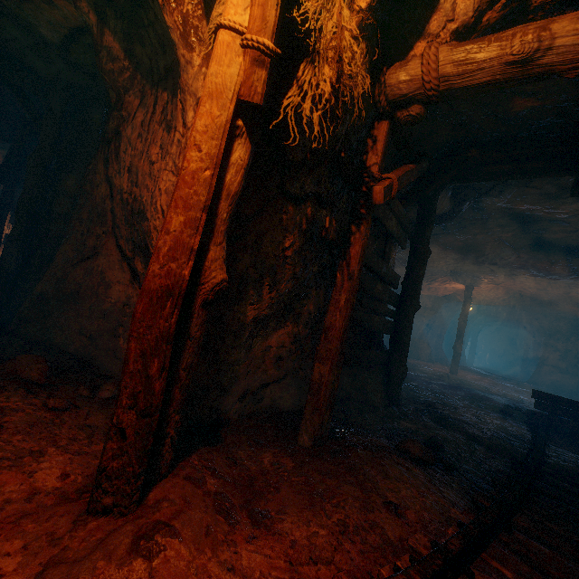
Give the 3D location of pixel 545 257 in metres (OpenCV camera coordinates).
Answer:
(8.09, -1.02, 9.16)

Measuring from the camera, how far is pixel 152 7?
3.26 m

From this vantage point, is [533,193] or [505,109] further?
[533,193]

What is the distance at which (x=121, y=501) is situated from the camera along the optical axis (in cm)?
159

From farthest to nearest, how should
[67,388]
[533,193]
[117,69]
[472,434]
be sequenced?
[533,193] > [472,434] > [117,69] > [67,388]

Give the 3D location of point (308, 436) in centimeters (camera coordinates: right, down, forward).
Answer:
(19, 152, 300)

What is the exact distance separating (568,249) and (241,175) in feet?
35.4

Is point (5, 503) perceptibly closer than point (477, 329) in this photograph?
Yes

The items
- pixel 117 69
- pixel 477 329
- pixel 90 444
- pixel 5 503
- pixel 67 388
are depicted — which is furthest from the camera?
pixel 477 329

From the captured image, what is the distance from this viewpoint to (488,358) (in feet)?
100.0

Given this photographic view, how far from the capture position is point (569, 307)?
51.0ft

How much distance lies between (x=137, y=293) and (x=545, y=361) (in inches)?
1065

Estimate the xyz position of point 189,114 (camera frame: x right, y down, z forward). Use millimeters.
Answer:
(-1013, -1774, 2934)

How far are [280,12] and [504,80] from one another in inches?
79.4

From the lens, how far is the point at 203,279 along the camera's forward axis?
1878 mm

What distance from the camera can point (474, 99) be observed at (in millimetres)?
3736

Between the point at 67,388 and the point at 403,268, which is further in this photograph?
the point at 403,268

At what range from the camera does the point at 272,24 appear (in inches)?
67.5

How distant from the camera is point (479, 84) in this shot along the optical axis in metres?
2.56

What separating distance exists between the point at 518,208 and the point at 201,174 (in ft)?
26.2

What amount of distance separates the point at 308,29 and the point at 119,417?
2.85 m

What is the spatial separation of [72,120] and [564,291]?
20275 millimetres

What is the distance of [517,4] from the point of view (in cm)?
251
